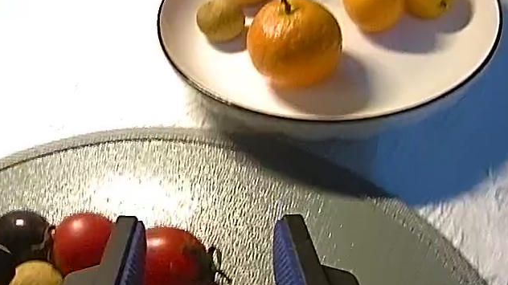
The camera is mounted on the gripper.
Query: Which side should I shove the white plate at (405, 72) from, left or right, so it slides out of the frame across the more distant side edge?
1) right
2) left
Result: 1
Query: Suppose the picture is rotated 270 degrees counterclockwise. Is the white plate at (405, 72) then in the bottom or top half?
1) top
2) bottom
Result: 2
